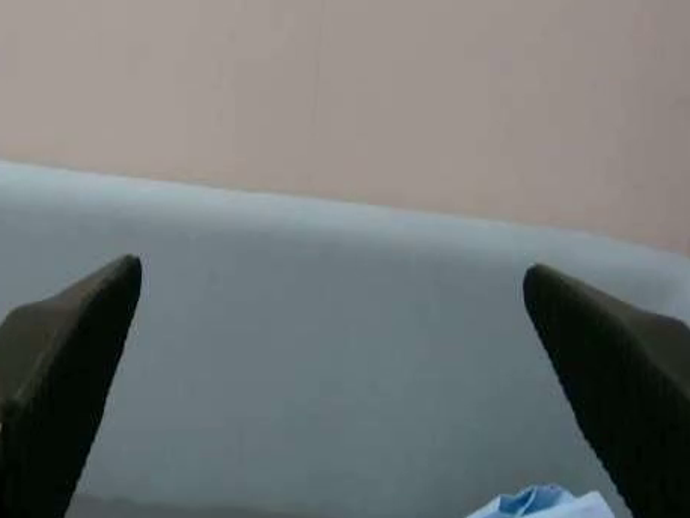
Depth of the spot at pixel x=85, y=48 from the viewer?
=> That's 77 cm.
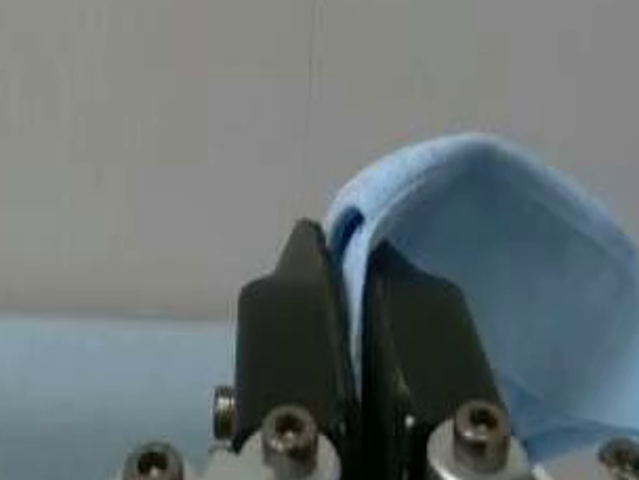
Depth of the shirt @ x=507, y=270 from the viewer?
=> That's 17 cm.
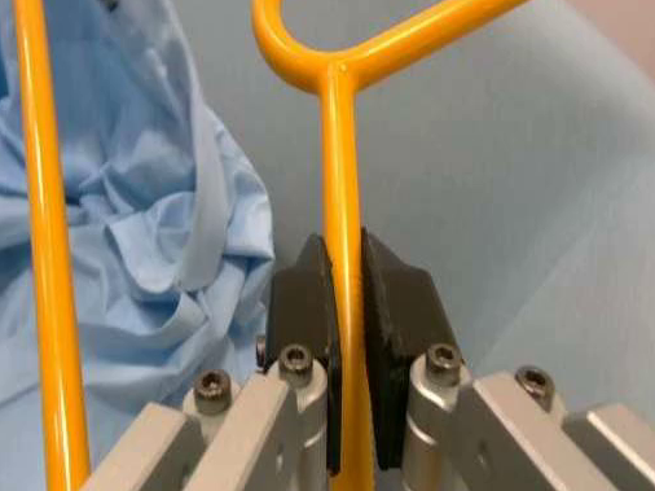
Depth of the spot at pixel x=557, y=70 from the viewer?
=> That's 48 cm.
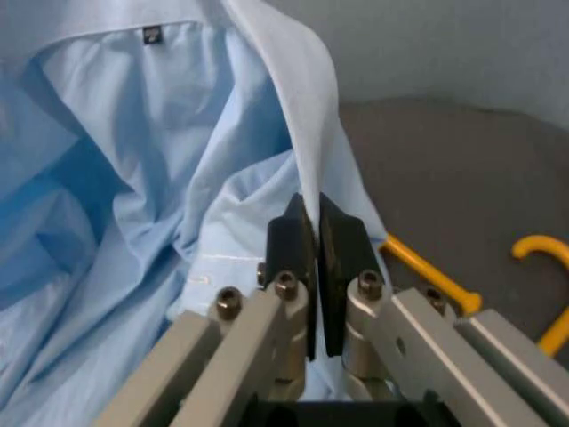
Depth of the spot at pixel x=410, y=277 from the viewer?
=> That's 28 cm.
